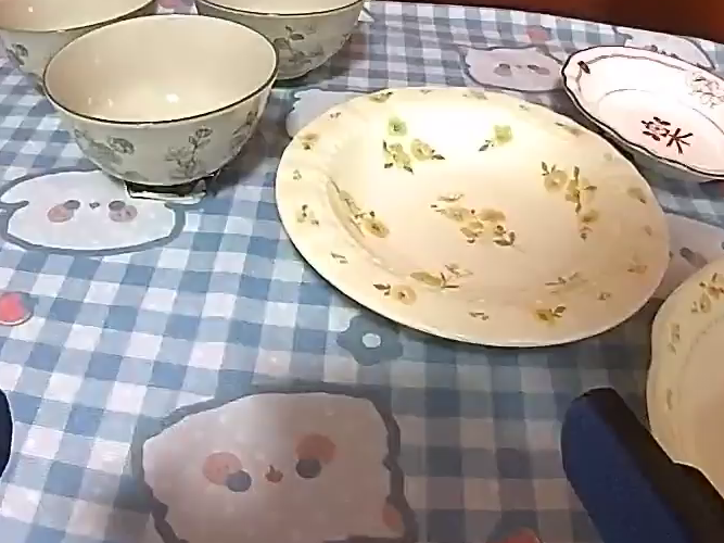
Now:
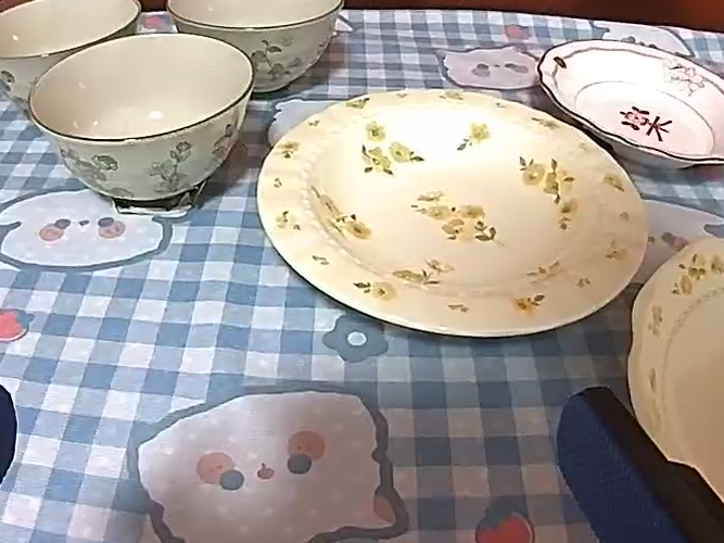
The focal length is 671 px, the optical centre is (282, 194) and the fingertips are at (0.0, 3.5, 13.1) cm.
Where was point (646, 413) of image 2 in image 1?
[661, 430]
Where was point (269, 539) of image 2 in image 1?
out of view
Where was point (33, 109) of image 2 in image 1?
[47, 86]
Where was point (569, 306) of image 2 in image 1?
[589, 320]
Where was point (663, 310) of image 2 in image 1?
[681, 328]
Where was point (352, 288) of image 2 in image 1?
[370, 289]
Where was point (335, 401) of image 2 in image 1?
[347, 404]
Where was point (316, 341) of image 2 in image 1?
[330, 341]
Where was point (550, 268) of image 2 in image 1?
[571, 279]
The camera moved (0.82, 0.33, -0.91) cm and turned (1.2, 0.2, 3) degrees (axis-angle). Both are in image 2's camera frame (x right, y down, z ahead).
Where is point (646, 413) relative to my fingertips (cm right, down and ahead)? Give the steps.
Match in image 1: (661, 430)
Lens distortion: too large to triangulate
Depth ≈ 22.0 cm
Right of the camera ≈ 13.9 cm
Down from the camera ≈ 8.4 cm
Offset = (right, down, depth) - fingertips = (13.9, 8.4, 22.0) - (0.0, 3.5, 13.1) = (13.9, 4.9, 8.9) cm
Would closing now pinch that exact spot? no
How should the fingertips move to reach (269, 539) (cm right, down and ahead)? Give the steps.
Match in image 1: out of view, so can't triangulate
Depth ≈ 22.4 cm
Right of the camera ≈ -0.5 cm
Down from the camera ≈ 12.7 cm
Offset = (right, down, depth) - fingertips = (-0.5, 12.7, 22.4) - (0.0, 3.5, 13.1) = (-0.5, 9.2, 9.3) cm
Would closing now pinch that exact spot? no
